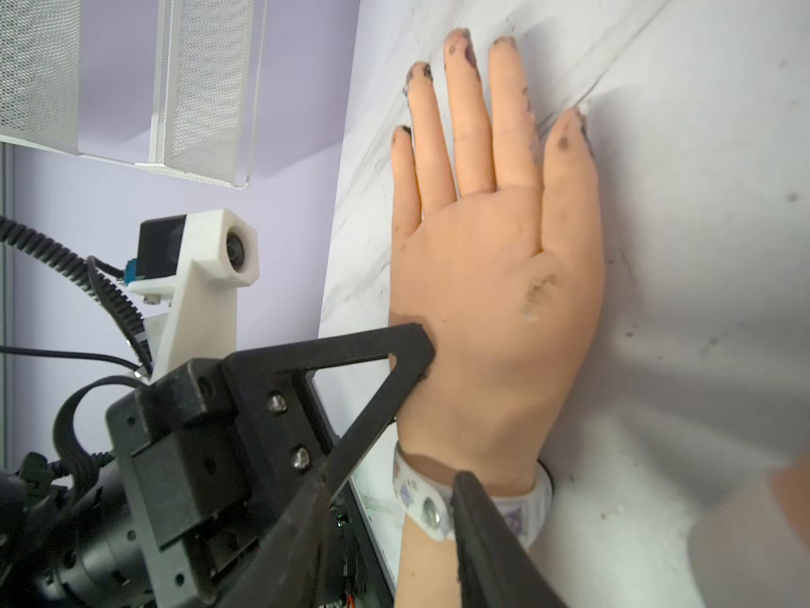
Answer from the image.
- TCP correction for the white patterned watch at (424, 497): right 0.5 in / down 0.9 in
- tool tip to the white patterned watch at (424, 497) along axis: 0.6 in
